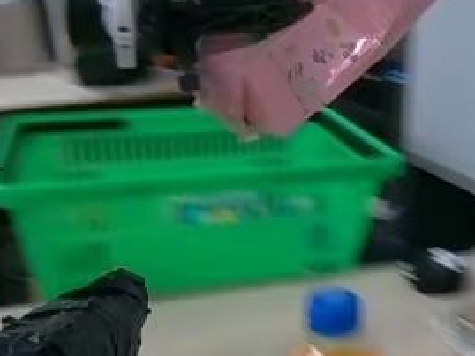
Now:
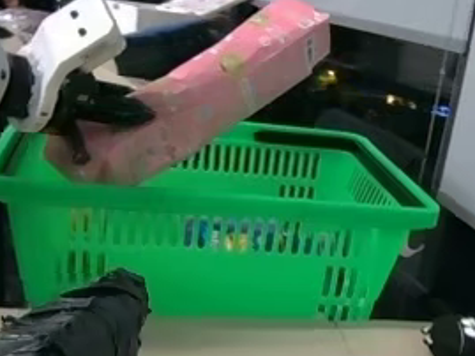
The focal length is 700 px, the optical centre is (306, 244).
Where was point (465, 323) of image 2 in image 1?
[438, 255]
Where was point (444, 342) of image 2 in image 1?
[425, 277]
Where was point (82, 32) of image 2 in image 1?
moved
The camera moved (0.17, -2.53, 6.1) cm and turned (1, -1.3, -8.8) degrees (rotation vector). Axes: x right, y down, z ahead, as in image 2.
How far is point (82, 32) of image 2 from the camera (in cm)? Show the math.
Same point in image 1: it moved, so can't triangulate
Estimated depth ≈ 47.1 cm
